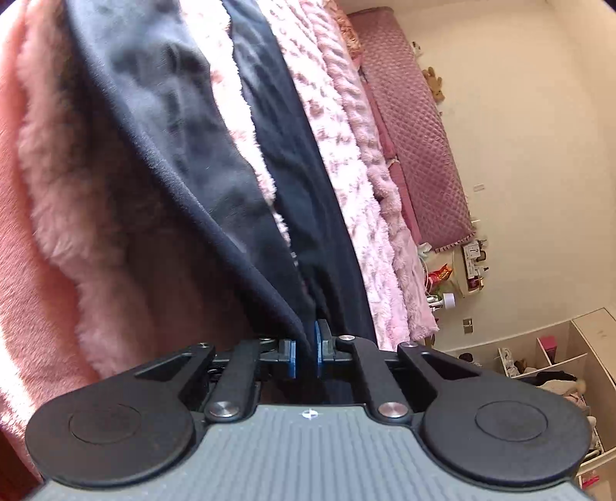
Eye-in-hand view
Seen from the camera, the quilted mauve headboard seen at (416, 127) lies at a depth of 184 cm.
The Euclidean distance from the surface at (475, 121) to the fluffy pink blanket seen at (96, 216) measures 253 cm.
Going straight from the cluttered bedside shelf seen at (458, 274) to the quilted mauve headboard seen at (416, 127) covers 118 cm.
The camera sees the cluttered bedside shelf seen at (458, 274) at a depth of 208 cm.
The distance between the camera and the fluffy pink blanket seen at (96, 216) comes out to 12 cm.
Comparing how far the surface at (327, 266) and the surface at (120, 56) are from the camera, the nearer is the surface at (120, 56).
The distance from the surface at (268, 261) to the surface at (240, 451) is 20 cm.
